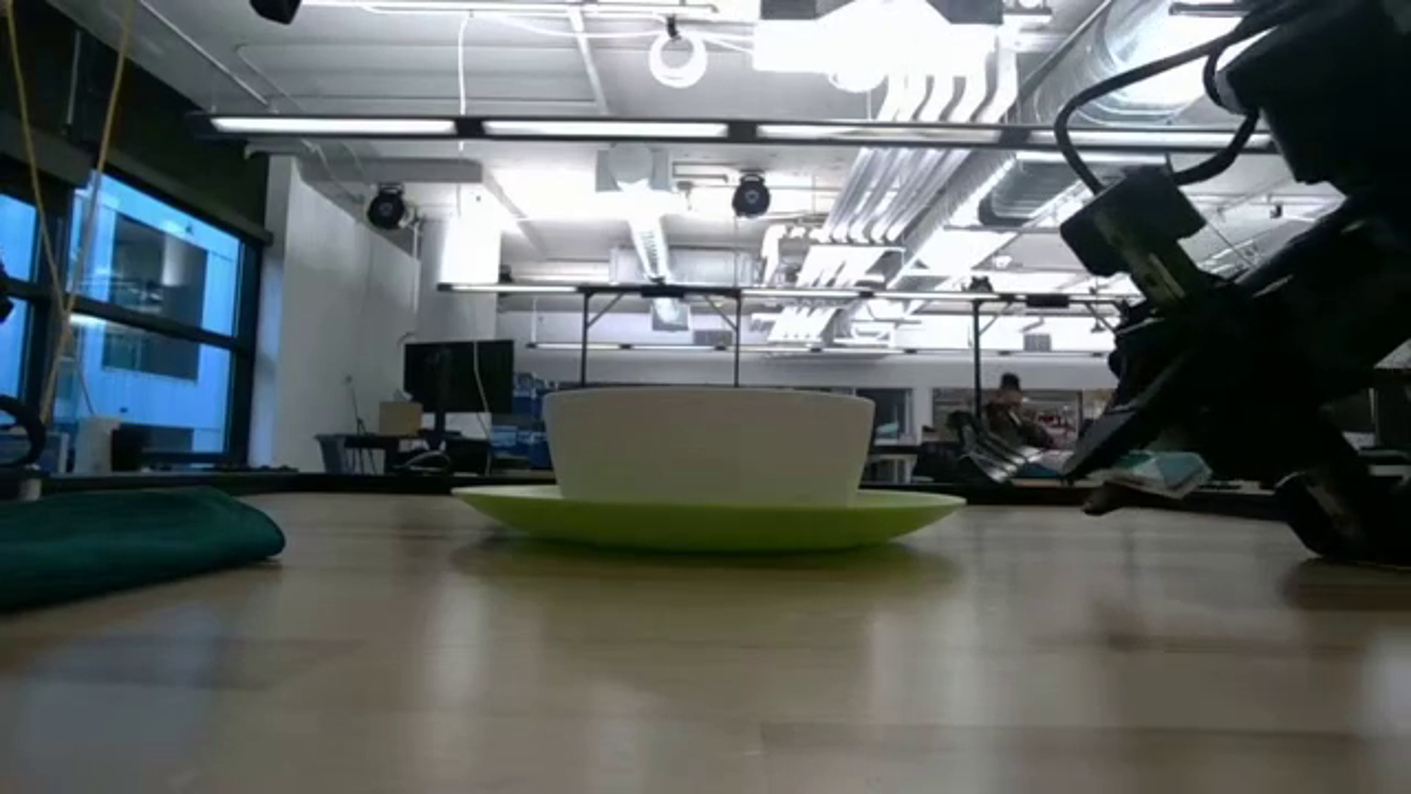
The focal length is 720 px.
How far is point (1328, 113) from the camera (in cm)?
27.9
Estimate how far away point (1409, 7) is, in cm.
26.1
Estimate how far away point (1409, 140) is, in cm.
27.1
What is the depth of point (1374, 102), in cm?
27.0
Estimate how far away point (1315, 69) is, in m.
0.274
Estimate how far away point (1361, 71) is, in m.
0.268
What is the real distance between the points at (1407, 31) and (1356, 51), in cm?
1.6
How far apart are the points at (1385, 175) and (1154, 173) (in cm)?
11.9
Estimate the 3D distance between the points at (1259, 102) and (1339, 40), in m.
0.035
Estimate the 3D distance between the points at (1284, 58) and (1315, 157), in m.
0.043
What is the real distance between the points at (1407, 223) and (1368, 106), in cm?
4.8
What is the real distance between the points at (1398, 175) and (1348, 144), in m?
0.037
